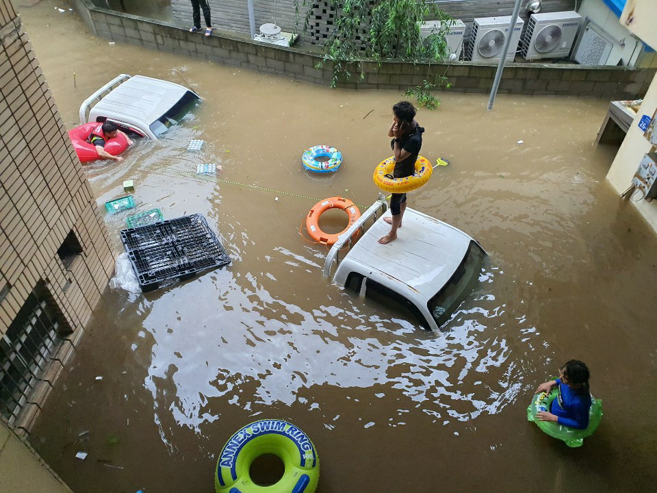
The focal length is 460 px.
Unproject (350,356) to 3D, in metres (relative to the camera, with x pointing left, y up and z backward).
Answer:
(-0.28, -1.38, -5.80)

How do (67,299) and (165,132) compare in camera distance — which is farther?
(165,132)

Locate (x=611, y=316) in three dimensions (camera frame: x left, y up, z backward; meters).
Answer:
(-3.76, -0.93, -6.13)

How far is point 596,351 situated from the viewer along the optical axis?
5.77m

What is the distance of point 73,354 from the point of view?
5680 millimetres

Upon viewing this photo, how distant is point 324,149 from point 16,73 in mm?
5104

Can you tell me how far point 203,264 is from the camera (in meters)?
6.71

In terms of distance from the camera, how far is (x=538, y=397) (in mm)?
5129

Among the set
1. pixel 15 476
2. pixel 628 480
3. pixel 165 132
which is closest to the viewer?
pixel 15 476

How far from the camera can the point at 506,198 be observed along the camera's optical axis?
25.9ft

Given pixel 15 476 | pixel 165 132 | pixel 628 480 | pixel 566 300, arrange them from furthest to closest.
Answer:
pixel 165 132, pixel 566 300, pixel 628 480, pixel 15 476

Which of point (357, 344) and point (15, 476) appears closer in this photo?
point (15, 476)

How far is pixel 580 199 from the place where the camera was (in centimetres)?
785

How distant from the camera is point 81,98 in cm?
1038

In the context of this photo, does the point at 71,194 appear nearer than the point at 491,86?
Yes

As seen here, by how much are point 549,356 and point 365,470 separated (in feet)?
8.86

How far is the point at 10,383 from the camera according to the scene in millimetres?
4840

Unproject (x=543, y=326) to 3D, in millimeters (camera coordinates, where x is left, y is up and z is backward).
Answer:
(-2811, -1050, -6027)

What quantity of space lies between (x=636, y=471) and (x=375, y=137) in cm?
680

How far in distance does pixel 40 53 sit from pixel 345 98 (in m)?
8.14

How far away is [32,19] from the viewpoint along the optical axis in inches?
533

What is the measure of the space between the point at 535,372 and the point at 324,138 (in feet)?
19.1

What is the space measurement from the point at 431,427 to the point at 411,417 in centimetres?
24
